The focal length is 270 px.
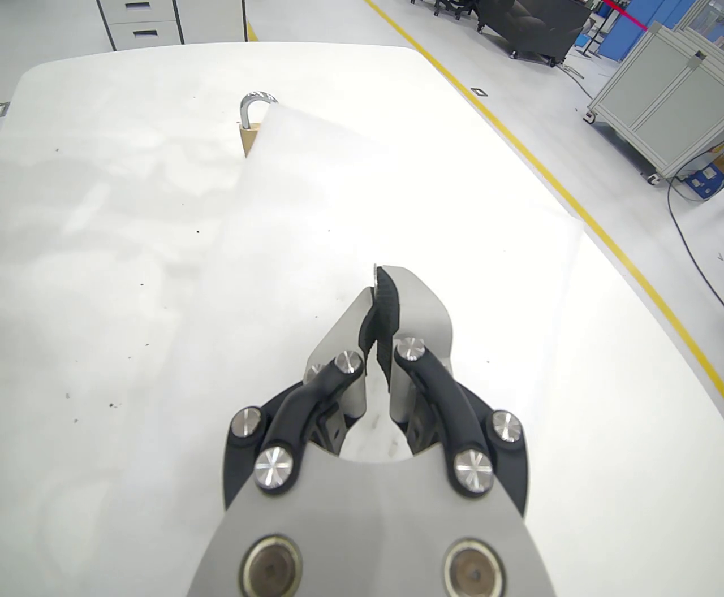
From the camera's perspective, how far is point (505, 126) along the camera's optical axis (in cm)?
188.3

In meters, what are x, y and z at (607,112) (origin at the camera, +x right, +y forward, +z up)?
(2.149, 2.146, 1.482)

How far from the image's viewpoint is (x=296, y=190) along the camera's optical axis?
265mm

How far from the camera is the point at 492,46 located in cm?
285.4

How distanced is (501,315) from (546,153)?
7.111ft

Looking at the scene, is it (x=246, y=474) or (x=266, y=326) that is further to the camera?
(x=266, y=326)

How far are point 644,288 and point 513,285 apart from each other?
1743 mm

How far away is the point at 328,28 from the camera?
214.8 cm

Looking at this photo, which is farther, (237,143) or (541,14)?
(541,14)

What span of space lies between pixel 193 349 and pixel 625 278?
1899 millimetres

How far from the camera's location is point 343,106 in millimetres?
358

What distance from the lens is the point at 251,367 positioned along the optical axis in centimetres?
17.8

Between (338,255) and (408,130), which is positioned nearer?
(338,255)

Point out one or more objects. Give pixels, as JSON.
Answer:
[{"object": "thin silver key", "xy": [380, 277]}]

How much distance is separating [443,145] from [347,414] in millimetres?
371

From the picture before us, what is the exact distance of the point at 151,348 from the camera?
17.4cm

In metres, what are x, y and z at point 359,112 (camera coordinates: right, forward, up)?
(0.000, 0.358, 0.232)

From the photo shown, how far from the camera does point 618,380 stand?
8.72 inches
